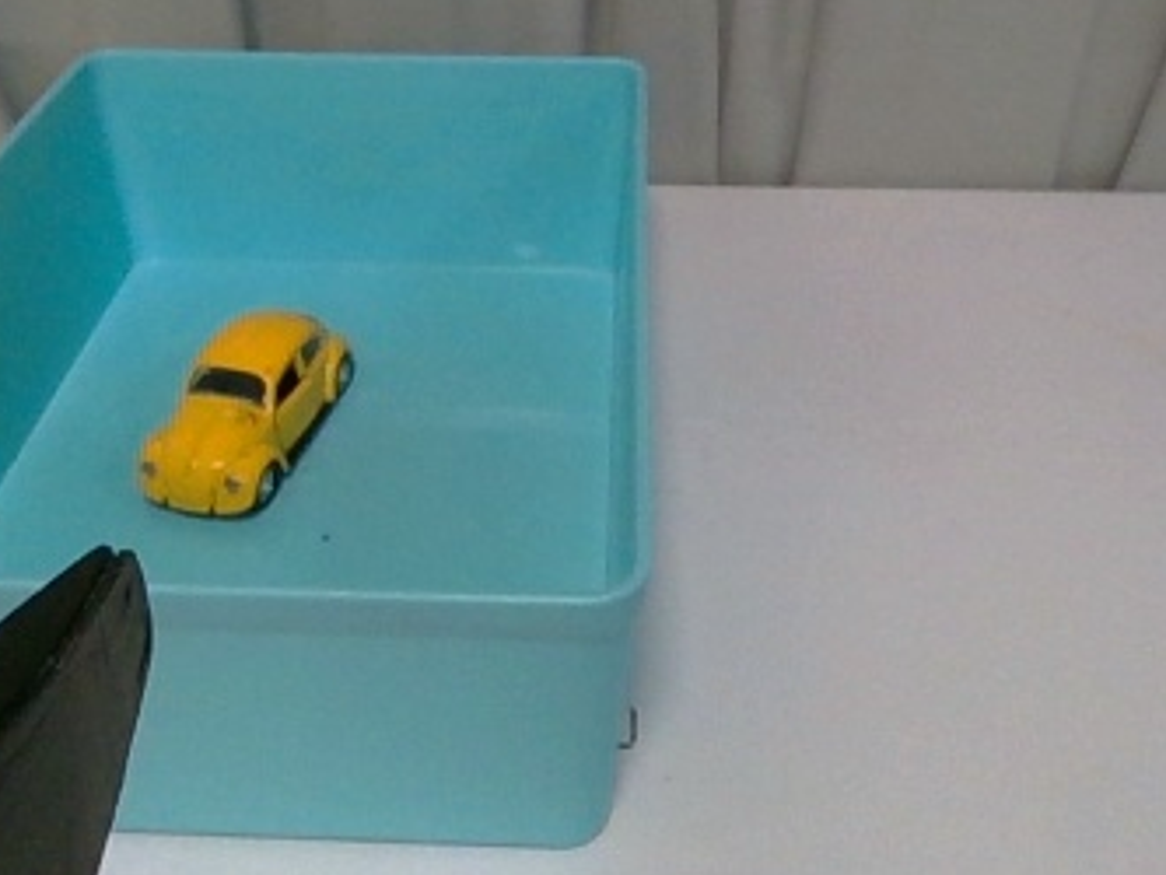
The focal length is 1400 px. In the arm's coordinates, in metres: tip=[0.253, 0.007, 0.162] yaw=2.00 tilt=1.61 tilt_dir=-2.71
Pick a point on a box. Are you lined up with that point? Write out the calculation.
Box: pixel (323, 719)
Going straight down, the gripper lands: below the image
Gap right in the image ≈ -0.063 m
Gap up in the image ≈ 0.174 m
Image right, in the arm's axes = (cos(yaw), sin(yaw)) = (cos(2.00), sin(2.00)) = (-0.416, 0.909)
Image up, in the arm's axes = (-sin(yaw), cos(yaw)) = (-0.909, -0.416)
Move = gap right · image right + gap up · image up = -0.063 · (-0.416, 0.909) + 0.174 · (-0.909, -0.416) = (-0.132, -0.130) m
Target = tip + move = (0.253, 0.007) + (-0.132, -0.130) = (0.121, -0.123) m
Length of the move = √((-0.132)² + (-0.130)²) = 0.185 m
Lined up (within 0.02 m)? 0.185 ≥ 0.02, so no
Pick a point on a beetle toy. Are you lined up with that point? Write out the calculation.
Beetle toy: pixel (243, 407)
Going straight down, the gripper lands: below the image
Gap right in the image ≈ -0.112 m
Gap up in the image ≈ 0.316 m
Image right, in the arm's axes = (cos(yaw), sin(yaw)) = (cos(2.00), sin(2.00)) = (-0.416, 0.909)
Image up, in the arm's axes = (-sin(yaw), cos(yaw)) = (-0.909, -0.416)
Move = gap right · image right + gap up · image up = -0.112 · (-0.416, 0.909) + 0.316 · (-0.909, -0.416) = (-0.241, -0.233) m
Target = tip + move = (0.253, 0.007) + (-0.241, -0.233) = (0.012, -0.226) m
Length of the move = √((-0.241)² + (-0.233)²) = 0.335 m
Lined up (within 0.02 m)? 0.335 ≥ 0.02, so no
